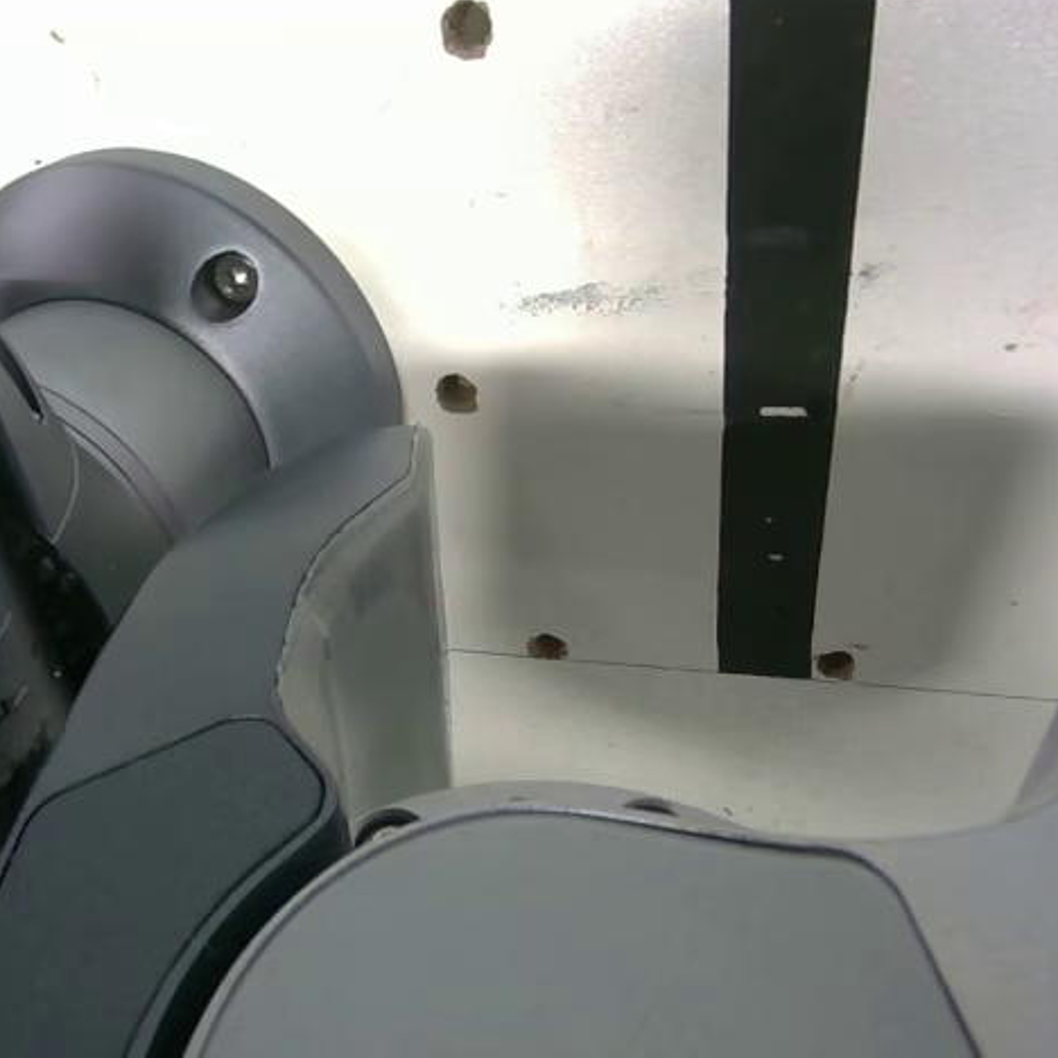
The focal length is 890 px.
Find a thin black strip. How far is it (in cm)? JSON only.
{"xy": [790, 315], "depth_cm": 15.4}
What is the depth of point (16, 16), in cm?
16.1
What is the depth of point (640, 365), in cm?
16.7
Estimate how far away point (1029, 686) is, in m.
0.18
